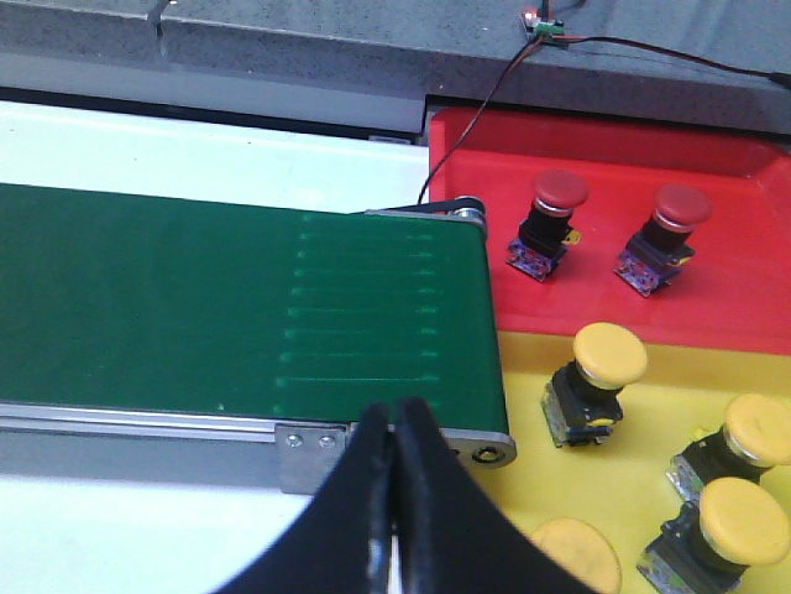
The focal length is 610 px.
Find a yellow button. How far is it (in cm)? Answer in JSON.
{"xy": [745, 525], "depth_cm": 26.1}
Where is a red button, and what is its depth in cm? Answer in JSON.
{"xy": [561, 188], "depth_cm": 40.5}
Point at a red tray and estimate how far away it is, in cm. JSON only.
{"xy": [726, 302], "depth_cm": 45.2}
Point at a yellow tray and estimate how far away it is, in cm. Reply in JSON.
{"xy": [611, 485], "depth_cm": 34.7}
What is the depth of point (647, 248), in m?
0.43
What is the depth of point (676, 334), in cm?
38.7
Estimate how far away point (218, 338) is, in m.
0.31
